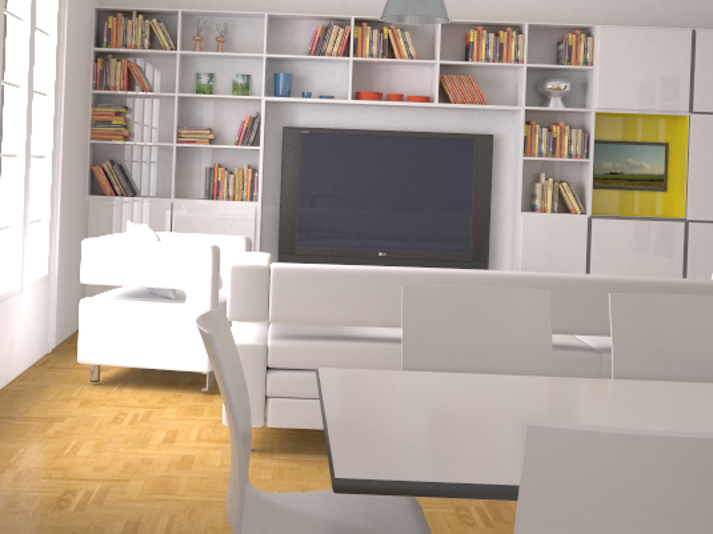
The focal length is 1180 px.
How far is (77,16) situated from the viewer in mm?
8240

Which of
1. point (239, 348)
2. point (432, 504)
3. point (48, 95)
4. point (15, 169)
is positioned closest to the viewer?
point (432, 504)

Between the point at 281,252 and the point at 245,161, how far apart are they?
0.77 m

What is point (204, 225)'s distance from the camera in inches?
356

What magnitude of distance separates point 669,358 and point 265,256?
2.42 m

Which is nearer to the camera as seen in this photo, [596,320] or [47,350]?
[596,320]

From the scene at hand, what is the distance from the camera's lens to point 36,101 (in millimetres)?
7251

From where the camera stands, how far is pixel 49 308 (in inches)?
306

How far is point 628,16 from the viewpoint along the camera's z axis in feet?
31.1

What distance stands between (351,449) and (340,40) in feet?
22.7

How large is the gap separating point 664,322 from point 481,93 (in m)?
5.49

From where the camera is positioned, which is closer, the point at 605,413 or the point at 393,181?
the point at 605,413

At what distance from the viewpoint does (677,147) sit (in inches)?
372

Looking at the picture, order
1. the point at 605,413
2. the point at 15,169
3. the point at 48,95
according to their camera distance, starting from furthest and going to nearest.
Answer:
1. the point at 48,95
2. the point at 15,169
3. the point at 605,413

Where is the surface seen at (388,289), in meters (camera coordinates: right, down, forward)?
(0.14, 0.10, 5.32)

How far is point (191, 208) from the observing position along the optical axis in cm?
902

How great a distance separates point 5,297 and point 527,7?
195 inches

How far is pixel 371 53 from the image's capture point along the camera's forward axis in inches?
357

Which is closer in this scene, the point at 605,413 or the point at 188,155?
the point at 605,413

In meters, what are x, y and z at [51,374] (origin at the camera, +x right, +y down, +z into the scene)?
(-1.82, 0.64, 7.02)

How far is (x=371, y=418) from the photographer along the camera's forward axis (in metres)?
2.74

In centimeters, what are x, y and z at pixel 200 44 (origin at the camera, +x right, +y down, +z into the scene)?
(-124, -176, 921)

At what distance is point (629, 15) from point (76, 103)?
4429 millimetres
